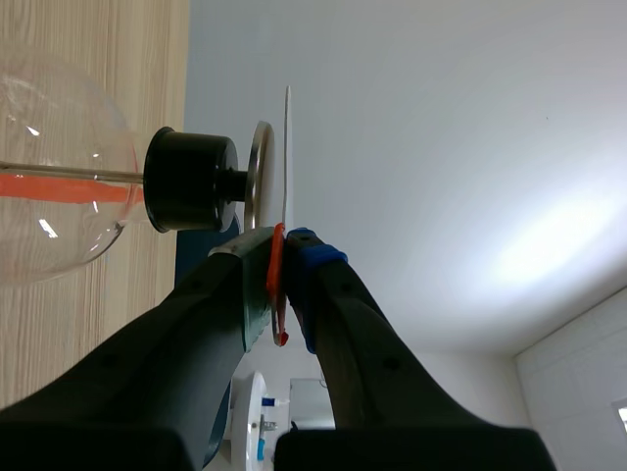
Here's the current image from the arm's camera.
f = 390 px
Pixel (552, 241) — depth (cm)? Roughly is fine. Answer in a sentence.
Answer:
Measured from the camera, pixel (552, 241) is 165cm away.
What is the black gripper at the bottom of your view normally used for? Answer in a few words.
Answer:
Grasping and holding objects
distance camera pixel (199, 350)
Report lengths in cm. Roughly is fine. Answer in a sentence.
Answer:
Pixel (199, 350) is at a depth of 8cm.
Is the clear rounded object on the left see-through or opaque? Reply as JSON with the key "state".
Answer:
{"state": "see-through"}
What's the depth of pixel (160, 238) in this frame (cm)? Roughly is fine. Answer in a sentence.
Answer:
Pixel (160, 238) is at a depth of 46cm.
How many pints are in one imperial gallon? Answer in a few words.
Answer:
Eight pints
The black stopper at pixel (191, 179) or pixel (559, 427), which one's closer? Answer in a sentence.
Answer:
Looking at pixel (559, 427) and the black stopper at pixel (191, 179), the camera sits closer to the black stopper at pixel (191, 179).
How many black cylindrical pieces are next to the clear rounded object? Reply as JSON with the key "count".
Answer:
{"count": 1}
